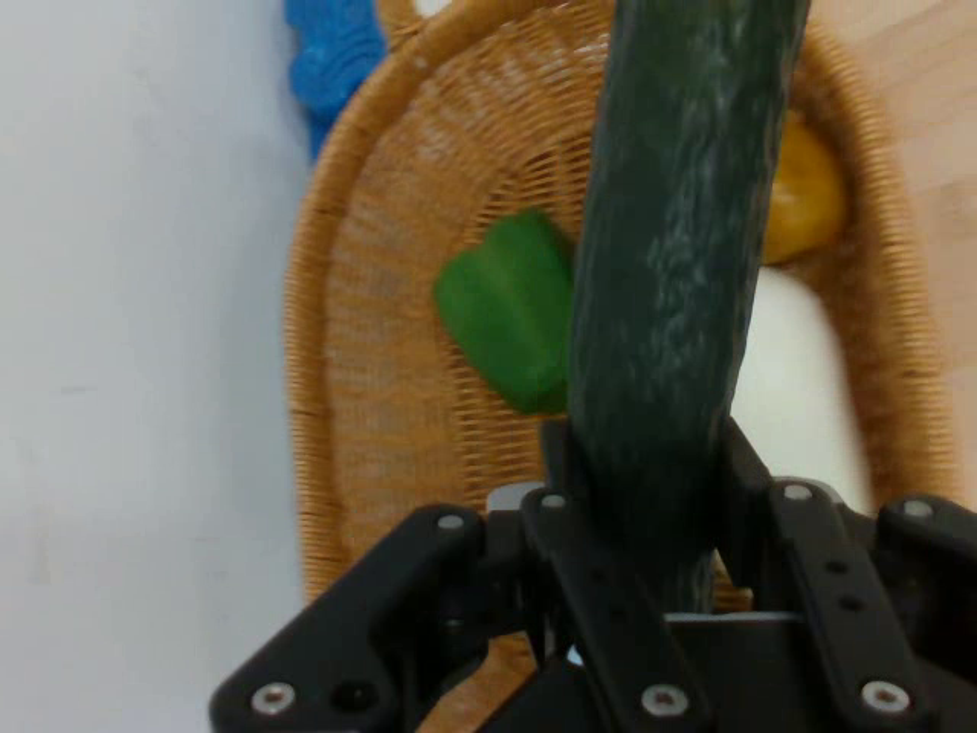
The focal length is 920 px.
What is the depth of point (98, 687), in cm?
47.9
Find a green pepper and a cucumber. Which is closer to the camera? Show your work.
Green pepper: pixel (512, 310), depth ~ 38.1 cm
Cucumber: pixel (680, 260), depth ~ 15.3 cm
Comparison: 15.3 < 38.1
Closer to the camera: cucumber
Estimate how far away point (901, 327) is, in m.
0.31
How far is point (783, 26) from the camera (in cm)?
14.2
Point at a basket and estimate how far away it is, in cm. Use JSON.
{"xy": [359, 368], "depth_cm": 45.1}
